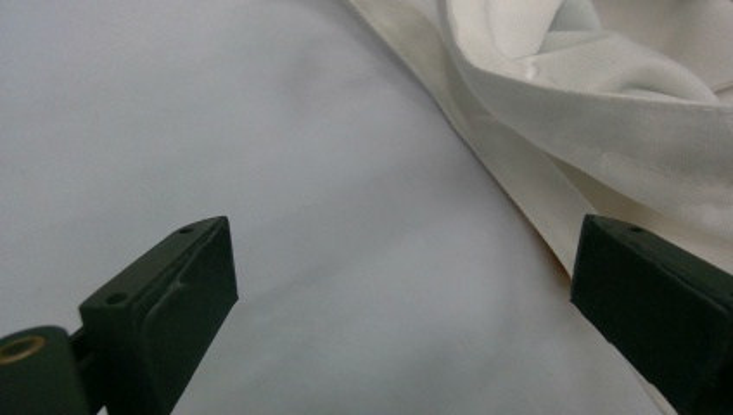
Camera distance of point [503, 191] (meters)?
0.186 meters
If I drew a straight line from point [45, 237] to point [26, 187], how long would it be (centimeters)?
2.2 centimeters
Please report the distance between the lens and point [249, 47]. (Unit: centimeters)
18.2 centimeters
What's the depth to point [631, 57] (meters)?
0.147 meters
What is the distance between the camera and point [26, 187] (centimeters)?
14.0 centimeters
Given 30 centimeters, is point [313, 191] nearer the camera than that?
Yes
